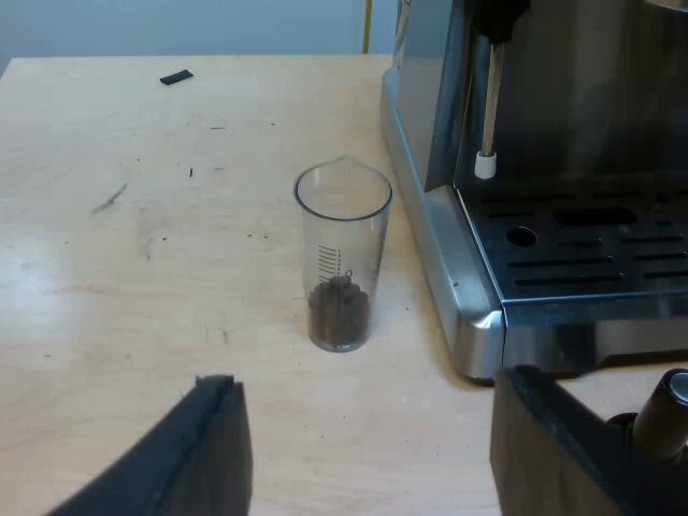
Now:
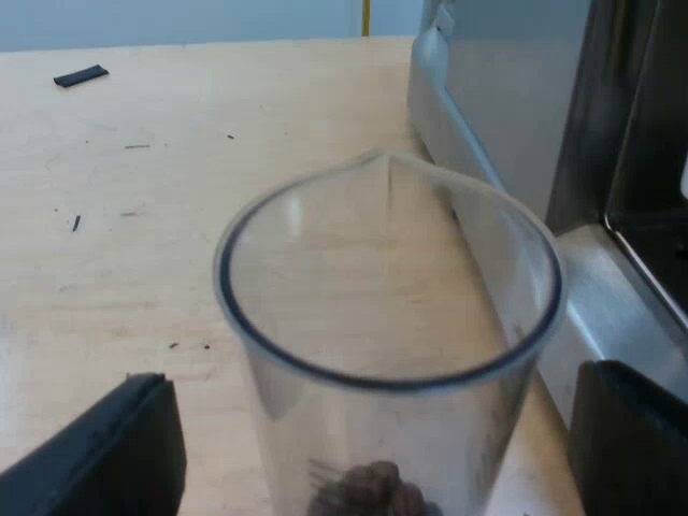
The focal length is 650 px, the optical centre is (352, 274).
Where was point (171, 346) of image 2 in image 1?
[248, 236]
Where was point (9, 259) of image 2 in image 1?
[159, 190]
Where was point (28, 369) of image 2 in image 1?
[181, 242]
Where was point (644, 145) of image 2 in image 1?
[466, 151]
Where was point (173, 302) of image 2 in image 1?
[247, 216]
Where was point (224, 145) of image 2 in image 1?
[269, 130]
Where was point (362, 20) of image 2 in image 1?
[365, 19]
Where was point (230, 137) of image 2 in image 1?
[272, 124]
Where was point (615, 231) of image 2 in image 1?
[456, 189]
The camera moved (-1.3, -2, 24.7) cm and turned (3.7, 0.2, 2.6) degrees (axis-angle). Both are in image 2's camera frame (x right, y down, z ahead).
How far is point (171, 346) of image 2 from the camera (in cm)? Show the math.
In image 1: (248, 236)
Lens distortion: small
Without the rotation = (248, 236) rotated by (-3.7, -0.2, -2.6) degrees = (245, 283)
Parallax in x = 245 - 171 = 74 px
Pixels from centre = 245 - 352 = -107 px
Depth = (focal length * move right - pixels from centre * move ahead) / parallax = (650 * (-1.3) - (-107) * 24.7) / 74 = (-845 - (-2642.9)) / 74 = 1797.9 / 74 = 24.3 cm
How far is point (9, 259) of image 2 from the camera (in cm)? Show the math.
In image 1: (159, 190)
Lens distortion: small
Without the rotation = (159, 190) rotated by (-3.7, -0.2, -2.6) degrees = (155, 241)
Parallax in x = 155 - 9 = 146 px
Pixels from centre = 155 - 352 = -197 px
Depth = (focal length * move right - pixels from centre * move ahead) / parallax = (650 * (-1.3) - (-197) * 24.7) / 146 = (-845 - (-4865.9)) / 146 = 4020.9 / 146 = 27.5 cm
